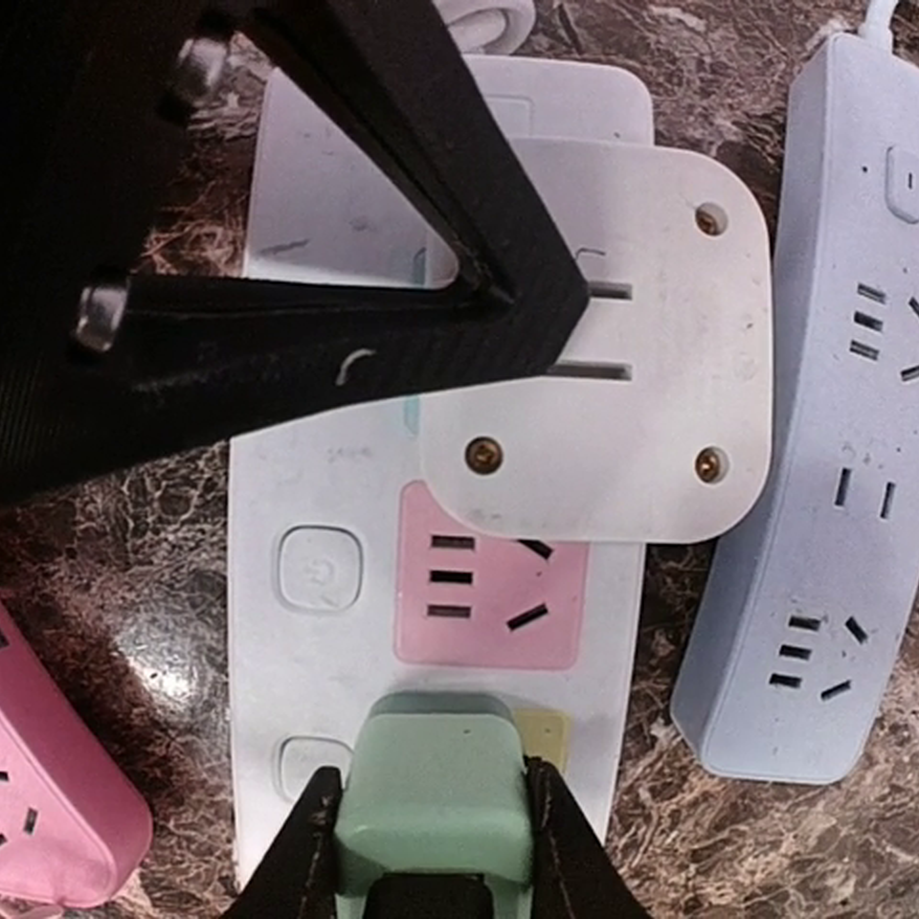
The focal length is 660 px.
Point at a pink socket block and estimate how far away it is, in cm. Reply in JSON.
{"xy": [483, 602], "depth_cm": 11.5}
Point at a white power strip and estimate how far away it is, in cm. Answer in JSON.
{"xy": [812, 584], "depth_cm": 11.6}
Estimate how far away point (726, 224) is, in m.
0.095
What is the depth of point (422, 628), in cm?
11.6
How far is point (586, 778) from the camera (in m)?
0.115
